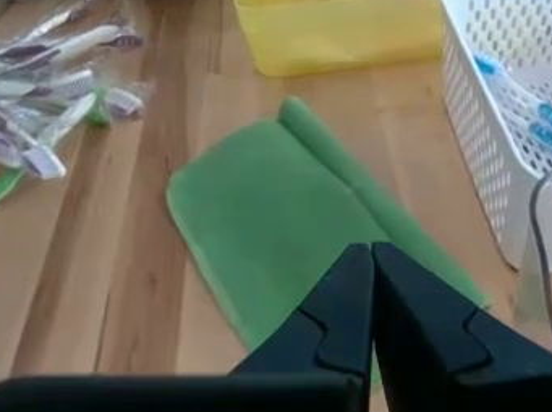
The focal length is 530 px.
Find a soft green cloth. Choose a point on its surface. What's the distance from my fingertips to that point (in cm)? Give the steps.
Where the fingertips would meet: at (378, 259), depth ≈ 10.9 cm
Soft green cloth: at (276, 197), depth ≈ 32.7 cm
Ahead = object depth − fingertip depth = 32.7 − 10.9 = 21.8 cm
Right of the fingertips ≈ -4.3 cm
Down from the fingertips ≈ -0.1 cm
Total distance = √(ahead² + right² + down²) = √(21.8² + (-4.3)² + (-0.1)²) = 22.2 cm
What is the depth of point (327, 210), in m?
0.312
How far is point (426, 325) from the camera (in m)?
0.068
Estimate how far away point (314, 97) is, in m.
0.403
